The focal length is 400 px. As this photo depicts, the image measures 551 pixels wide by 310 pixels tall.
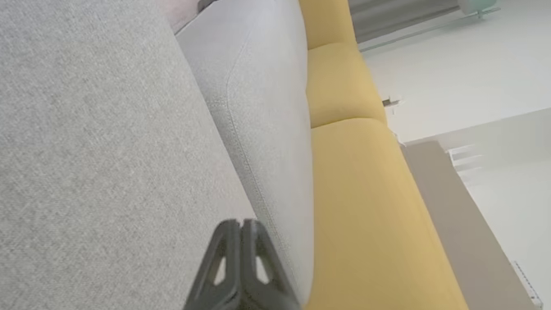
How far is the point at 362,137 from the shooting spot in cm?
165.6

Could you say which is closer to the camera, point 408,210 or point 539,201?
point 408,210

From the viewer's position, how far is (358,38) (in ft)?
12.747

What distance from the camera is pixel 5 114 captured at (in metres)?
0.158

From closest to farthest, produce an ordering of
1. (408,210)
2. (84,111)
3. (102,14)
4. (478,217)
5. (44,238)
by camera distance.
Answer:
(44,238), (84,111), (102,14), (408,210), (478,217)

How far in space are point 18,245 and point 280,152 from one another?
0.681 metres

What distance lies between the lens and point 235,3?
53.56 inches

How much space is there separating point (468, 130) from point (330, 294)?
1.442 m

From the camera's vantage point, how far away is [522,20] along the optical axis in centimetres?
309.5

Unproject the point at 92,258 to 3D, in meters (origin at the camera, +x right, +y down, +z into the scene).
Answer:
(-0.089, 0.050, 0.182)

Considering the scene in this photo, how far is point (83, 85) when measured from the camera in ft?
0.701

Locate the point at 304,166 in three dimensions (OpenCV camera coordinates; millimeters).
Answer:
(77, 31, 1098)

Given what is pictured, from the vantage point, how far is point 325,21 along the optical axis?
113.16 inches

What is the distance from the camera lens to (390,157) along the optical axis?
1496mm

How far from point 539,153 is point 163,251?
232.3cm

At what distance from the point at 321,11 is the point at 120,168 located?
9.294 ft

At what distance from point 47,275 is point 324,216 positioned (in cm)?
113.1

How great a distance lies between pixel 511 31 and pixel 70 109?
3.371 m

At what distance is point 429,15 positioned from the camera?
12.371 feet

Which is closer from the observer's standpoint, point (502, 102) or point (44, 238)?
point (44, 238)

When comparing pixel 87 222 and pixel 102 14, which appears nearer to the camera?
pixel 87 222

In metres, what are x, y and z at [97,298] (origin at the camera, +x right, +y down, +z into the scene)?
(-0.085, 0.068, 0.178)

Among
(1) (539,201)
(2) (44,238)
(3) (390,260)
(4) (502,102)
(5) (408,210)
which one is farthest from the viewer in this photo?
(4) (502,102)
